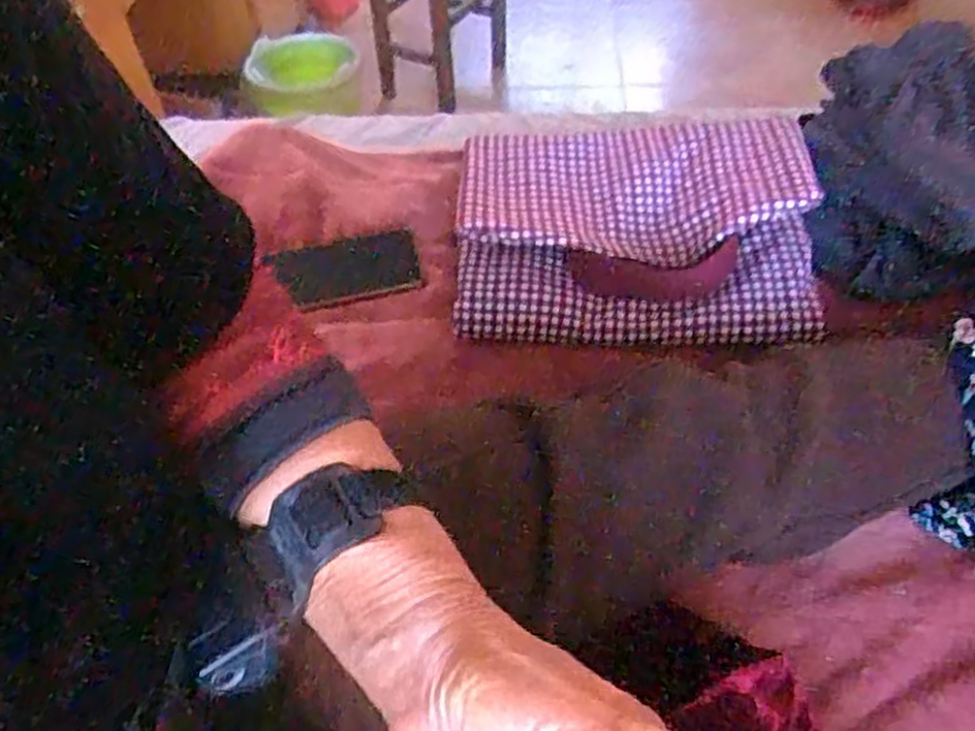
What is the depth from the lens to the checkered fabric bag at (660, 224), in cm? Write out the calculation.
Opposite edges: (456, 206), (822, 196)
Real size parallel to the image plane ≈ 33.6 cm
Size in the image = √((822 − 456)² + (206 − 196)²) = 366 px
Focal length ≈ 760 px
Distance from the camera = focal length × real size / size in the image = 760 × 33.6 / 366 = 69.8 cm
